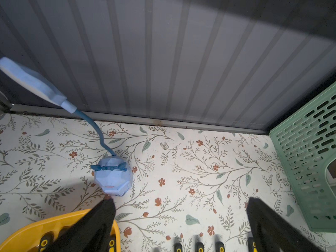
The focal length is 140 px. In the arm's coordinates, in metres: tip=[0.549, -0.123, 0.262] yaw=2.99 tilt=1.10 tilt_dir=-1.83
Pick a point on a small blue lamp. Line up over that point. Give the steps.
Small blue lamp: pixel (112, 176)
Going straight down, the gripper lands at: (156, 224)
Error right in the image ≈ -0.083 m
Error up in the image ≈ 0.057 m
Image right, in the arm's axes = (cos(yaw), sin(yaw)) = (cos(2.99), sin(2.99)) = (-0.989, 0.151)
Image up, in the arm's axes = (-sin(yaw), cos(yaw)) = (-0.151, -0.989)
Move = error right · image right + error up · image up = -0.083 · (-0.989, 0.151) + 0.057 · (-0.151, -0.989) = (0.073, -0.069) m
Goal = tip + move = (0.549, -0.123) + (0.073, -0.069) = (0.622, -0.192) m
Distance to move = √(0.073² + (-0.069)²) = 0.100 m
Lined up to begin with (within 0.02 m)? 0.100 ≥ 0.02, so no
